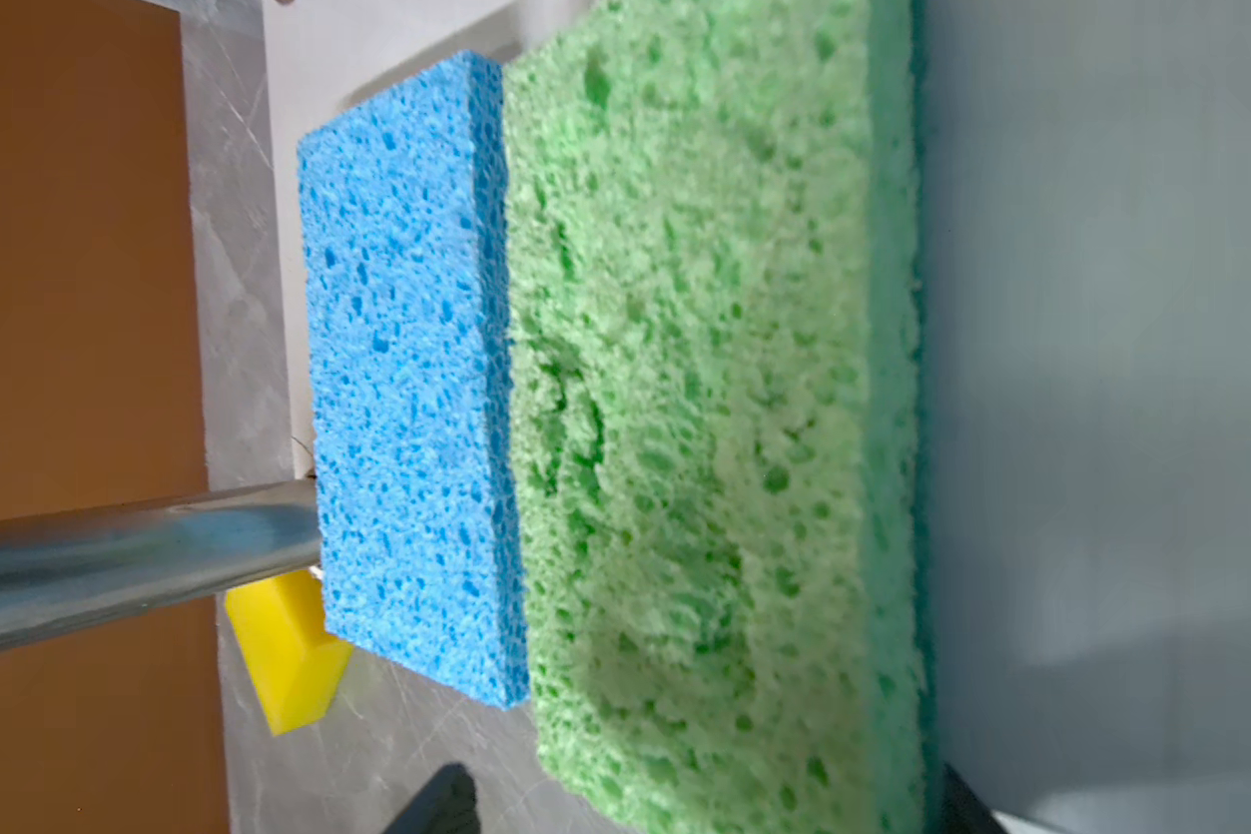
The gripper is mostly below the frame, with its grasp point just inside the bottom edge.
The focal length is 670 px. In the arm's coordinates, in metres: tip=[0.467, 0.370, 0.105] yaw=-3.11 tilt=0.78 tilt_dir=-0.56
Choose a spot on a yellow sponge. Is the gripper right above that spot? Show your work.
Yellow sponge: pixel (292, 654)
Going straight down, the gripper lands at: (692, 792)
Offset right in the picture ≈ -0.293 m
Offset up in the picture ≈ -0.074 m (measured in the arm's xy plane; from this camera angle, the point appears above the landing spot)
Picture right, in the arm's axes = (cos(yaw), sin(yaw)) = (cos(-3.11), sin(-3.11)) = (-1.000, -0.032)
Picture up, in the arm's axes = (-sin(yaw), cos(yaw)) = (0.032, -1.000)
Move = offset right × picture right + offset up × picture up = -0.293 × (-1.000, -0.032) + (-0.074) × (0.032, -1.000) = (0.291, 0.083) m
New position = tip + move = (0.467, 0.370) + (0.291, 0.083) = (0.758, 0.453) m
Distance to move = √(0.291² + 0.083²) = 0.303 m
Lined up (within 0.02 m)? 0.303 ≥ 0.02, so no
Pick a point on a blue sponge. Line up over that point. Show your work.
Blue sponge: pixel (405, 172)
Going straight down, the gripper lands at: (692, 792)
Offset right in the picture ≈ -0.079 m
Offset up in the picture ≈ 0.095 m
Picture right, in the arm's axes = (cos(yaw), sin(yaw)) = (cos(-3.11), sin(-3.11)) = (-1.000, -0.032)
Picture up, in the arm's axes = (-sin(yaw), cos(yaw)) = (0.032, -1.000)
Move = offset right × picture right + offset up × picture up = -0.079 × (-1.000, -0.032) + 0.095 × (0.032, -1.000) = (0.082, -0.092) m
New position = tip + move = (0.467, 0.370) + (0.082, -0.092) = (0.549, 0.278) m
Distance to move = √(0.082² + (-0.092)²) = 0.123 m
Lined up before moving (within 0.02 m)? 0.123 ≥ 0.02, so no
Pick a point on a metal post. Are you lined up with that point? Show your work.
Metal post: pixel (66, 559)
Going straight down, the gripper lands at: (692, 792)
Offset right in the picture ≈ -0.151 m
Offset up in the picture ≈ 0.015 m
Picture right, in the arm's axes = (cos(yaw), sin(yaw)) = (cos(-3.11), sin(-3.11)) = (-1.000, -0.032)
Picture up, in the arm's axes = (-sin(yaw), cos(yaw)) = (0.032, -1.000)
Move = offset right × picture right + offset up × picture up = -0.151 × (-1.000, -0.032) + 0.015 × (0.032, -1.000) = (0.151, -0.010) m
New position = tip + move = (0.467, 0.370) + (0.151, -0.010) = (0.618, 0.360) m
Distance to move = √(0.151² + (-0.010)²) = 0.151 m
Lined up (within 0.02 m)? 0.151 ≥ 0.02, so no
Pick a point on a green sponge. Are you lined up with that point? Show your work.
Green sponge: pixel (711, 118)
Going straight down, the gripper lands at: (692, 792)
Offset right in the picture ≈ 0.004 m
Offset up in the picture ≈ 0.086 m
Picture right, in the arm's axes = (cos(yaw), sin(yaw)) = (cos(-3.11), sin(-3.11)) = (-1.000, -0.032)
Picture up, in the arm's axes = (-sin(yaw), cos(yaw)) = (0.032, -1.000)
Move = offset right × picture right + offset up × picture up = 0.004 × (-1.000, -0.032) + 0.086 × (0.032, -1.000) = (-0.001, -0.086) m
New position = tip + move = (0.467, 0.370) + (-0.001, -0.086) = (0.466, 0.284) m
Distance to move = √((-0.001)² + (-0.086)²) = 0.086 m
Lined up (within 0.02 m)? 0.086 ≥ 0.02, so no
